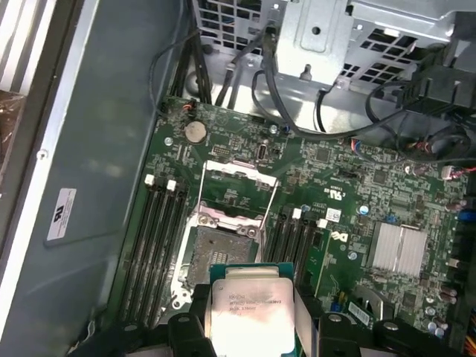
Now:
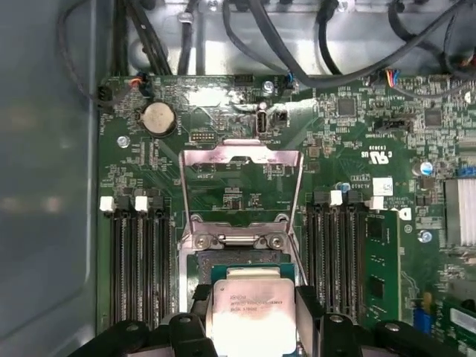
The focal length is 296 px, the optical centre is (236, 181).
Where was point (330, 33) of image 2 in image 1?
[326, 101]
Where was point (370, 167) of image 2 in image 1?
[328, 200]
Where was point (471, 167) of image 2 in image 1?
[396, 217]
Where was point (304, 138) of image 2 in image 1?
[288, 169]
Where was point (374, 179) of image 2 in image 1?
[328, 208]
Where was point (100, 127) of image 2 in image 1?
[155, 128]
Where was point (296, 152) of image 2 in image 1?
[274, 179]
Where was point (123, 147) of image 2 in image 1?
[167, 145]
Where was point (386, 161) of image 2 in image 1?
[340, 198]
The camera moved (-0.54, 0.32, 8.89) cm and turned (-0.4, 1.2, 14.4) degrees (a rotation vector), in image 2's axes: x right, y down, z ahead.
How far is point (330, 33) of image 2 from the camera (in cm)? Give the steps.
In image 1: (326, 101)
Lens distortion: small
With the camera's turn undone = (326, 101) rotated by (0.4, -1.2, -14.4) degrees = (297, 80)
Disparity in y = 80 − 33 = 47 px
Pixels from centre = 80 − 181 = -101 px
Depth = (focal length × move down − pixels from centre × move ahead) ÷ disparity = (296 × 0.32 − (-101) × 8.89) ÷ 47 = (94.72 − (-897.89)) ÷ 47 = 992.61 ÷ 47 = 21.1 cm
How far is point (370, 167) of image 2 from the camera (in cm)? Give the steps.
In image 1: (328, 200)
Lens distortion: small
With the camera's turn undone = (328, 200) rotated by (0.4, -1.2, -14.4) degrees = (323, 175)
Disparity in x = 323 − 370 = -47 px
Pixels from centre = 323 − 236 = 87 px
Depth = (focal length × move right − pixels from centre × move ahead) ÷ disparity = (296 × (-0.54) − 87 × 8.89) ÷ (-47) = (-159.84 − 773.43) ÷ (-47) = -933.27 ÷ (-47) = 19.9 cm
